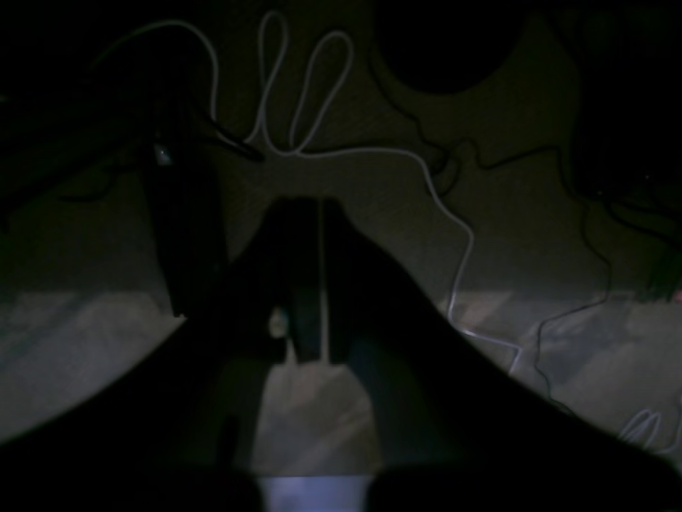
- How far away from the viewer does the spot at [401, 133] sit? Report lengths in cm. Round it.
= 66
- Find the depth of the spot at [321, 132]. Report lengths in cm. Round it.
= 63
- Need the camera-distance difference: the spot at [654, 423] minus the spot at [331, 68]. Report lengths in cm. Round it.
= 52
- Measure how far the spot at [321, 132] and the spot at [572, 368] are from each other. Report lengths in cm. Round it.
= 84
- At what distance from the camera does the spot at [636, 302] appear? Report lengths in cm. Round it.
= 91
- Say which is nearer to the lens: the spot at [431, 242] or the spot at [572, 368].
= spot at [431, 242]
